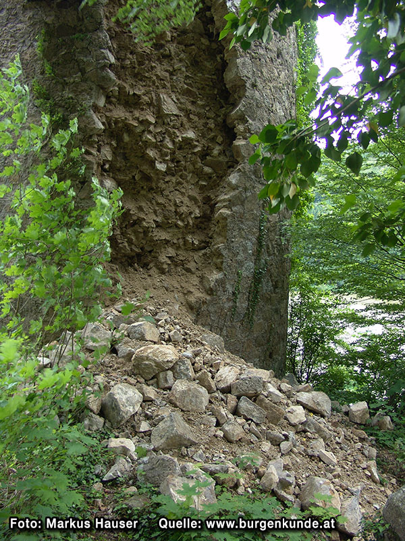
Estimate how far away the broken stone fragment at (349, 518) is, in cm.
265.0
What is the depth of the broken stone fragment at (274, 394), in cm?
376.2
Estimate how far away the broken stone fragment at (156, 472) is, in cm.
246.7
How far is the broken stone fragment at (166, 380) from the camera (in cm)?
342.2
